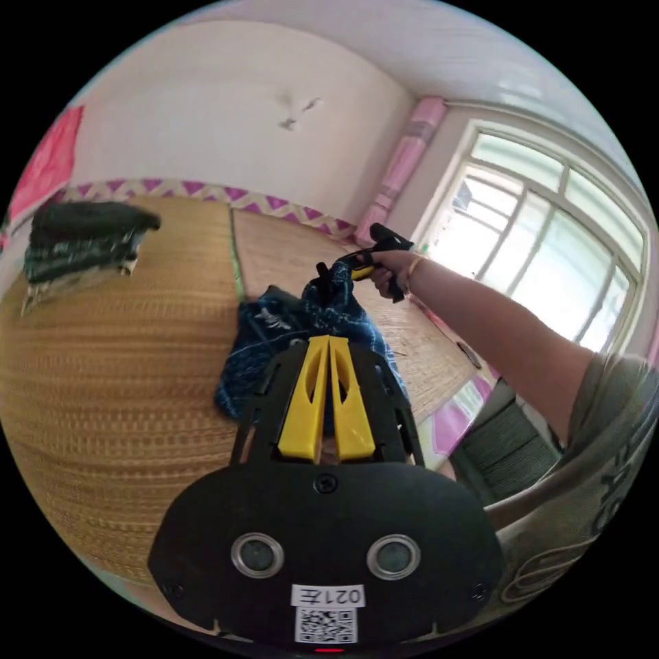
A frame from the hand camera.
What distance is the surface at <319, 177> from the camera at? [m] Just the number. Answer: 2.00
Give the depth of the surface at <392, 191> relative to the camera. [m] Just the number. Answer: 2.09
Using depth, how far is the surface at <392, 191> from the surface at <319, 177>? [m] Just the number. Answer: 0.97
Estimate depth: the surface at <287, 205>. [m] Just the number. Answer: 2.05
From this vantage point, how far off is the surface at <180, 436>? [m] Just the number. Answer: 0.22
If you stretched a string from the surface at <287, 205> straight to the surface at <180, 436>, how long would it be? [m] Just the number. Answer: 2.57
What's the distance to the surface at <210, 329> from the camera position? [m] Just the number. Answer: 0.42
